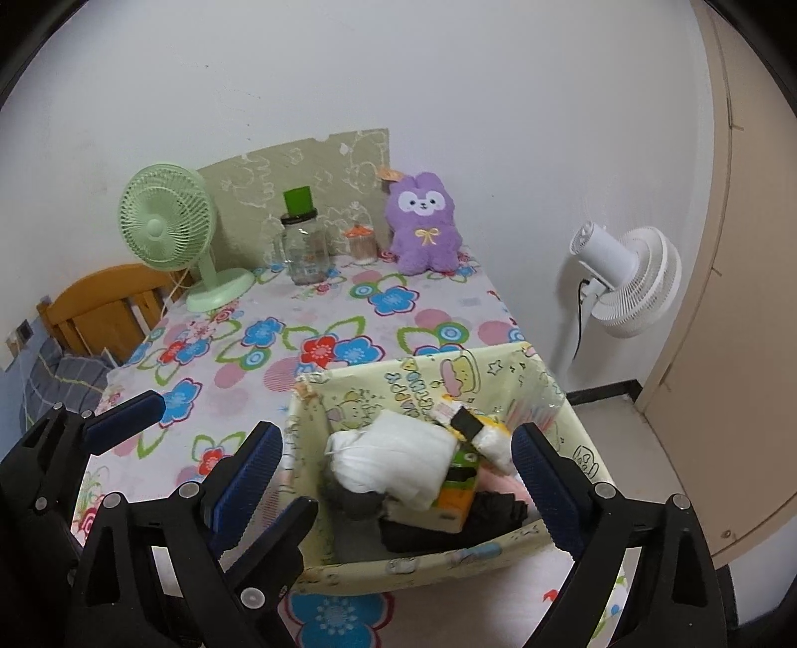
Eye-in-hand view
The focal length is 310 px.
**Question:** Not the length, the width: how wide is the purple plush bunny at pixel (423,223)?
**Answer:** 12.4cm.

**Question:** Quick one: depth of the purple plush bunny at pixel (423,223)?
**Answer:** 53.7cm.

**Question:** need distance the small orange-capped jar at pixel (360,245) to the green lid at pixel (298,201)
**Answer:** 16.1cm.

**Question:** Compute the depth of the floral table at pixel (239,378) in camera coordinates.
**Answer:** 38.0cm.

